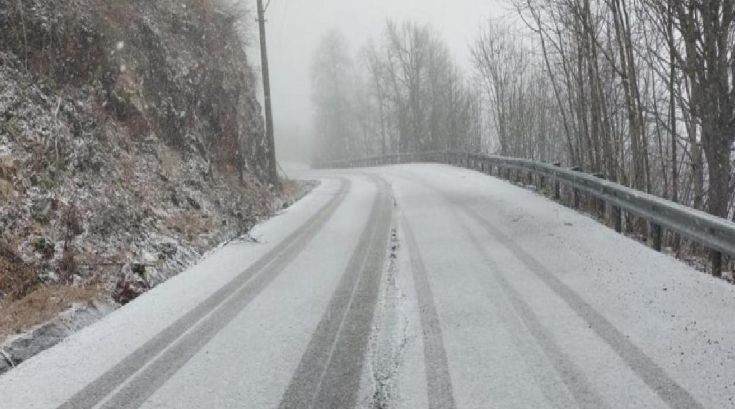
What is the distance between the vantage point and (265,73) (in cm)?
1892

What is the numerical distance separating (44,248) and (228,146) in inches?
344

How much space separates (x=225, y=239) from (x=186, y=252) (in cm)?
178

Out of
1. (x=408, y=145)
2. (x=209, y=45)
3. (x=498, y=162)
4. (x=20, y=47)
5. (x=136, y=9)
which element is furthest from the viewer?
(x=408, y=145)

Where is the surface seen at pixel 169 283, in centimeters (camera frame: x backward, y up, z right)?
(-745, -117, -293)

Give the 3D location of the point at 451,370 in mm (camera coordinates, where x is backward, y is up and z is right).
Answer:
(-4155, -1362, 694)

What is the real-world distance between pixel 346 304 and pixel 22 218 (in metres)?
4.72

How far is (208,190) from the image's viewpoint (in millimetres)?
12515

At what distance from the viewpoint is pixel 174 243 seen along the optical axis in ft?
29.3

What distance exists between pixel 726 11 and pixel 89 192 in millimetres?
10871

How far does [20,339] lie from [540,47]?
34.4 m

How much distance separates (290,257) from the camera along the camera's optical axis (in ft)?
28.1

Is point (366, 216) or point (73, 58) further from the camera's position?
point (366, 216)

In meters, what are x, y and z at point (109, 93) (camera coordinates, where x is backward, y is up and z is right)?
(-10.57, 2.33, -5.40)

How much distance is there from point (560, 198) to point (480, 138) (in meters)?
43.5

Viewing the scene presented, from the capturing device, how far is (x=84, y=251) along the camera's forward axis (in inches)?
291

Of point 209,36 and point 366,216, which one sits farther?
point 209,36

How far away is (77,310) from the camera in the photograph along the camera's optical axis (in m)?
5.90

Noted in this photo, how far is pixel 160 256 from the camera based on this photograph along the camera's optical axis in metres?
8.30

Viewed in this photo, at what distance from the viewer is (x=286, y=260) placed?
27.4 feet

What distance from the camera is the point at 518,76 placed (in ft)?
129

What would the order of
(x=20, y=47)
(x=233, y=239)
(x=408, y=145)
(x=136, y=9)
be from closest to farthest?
(x=20, y=47) → (x=233, y=239) → (x=136, y=9) → (x=408, y=145)

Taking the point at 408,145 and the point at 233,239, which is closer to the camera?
the point at 233,239
